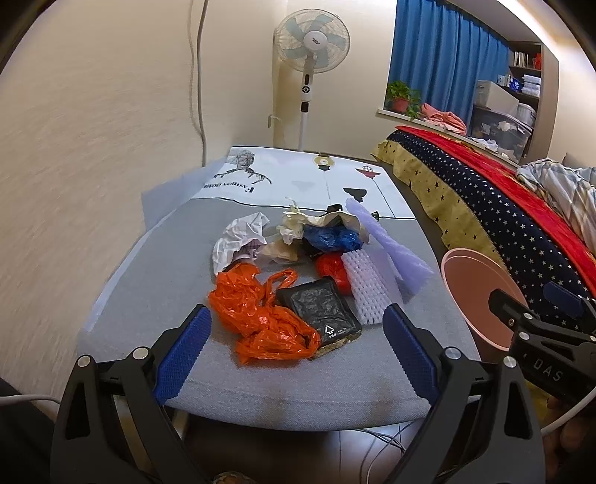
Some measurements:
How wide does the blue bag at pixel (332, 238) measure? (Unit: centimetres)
3.2 centimetres
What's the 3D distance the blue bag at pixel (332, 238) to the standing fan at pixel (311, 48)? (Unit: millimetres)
1257 millimetres
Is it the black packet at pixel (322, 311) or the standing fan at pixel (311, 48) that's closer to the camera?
the black packet
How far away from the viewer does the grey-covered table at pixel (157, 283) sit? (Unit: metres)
0.246 metres
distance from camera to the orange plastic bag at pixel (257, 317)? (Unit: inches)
8.1 inches
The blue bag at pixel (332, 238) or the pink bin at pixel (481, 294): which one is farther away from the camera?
the pink bin
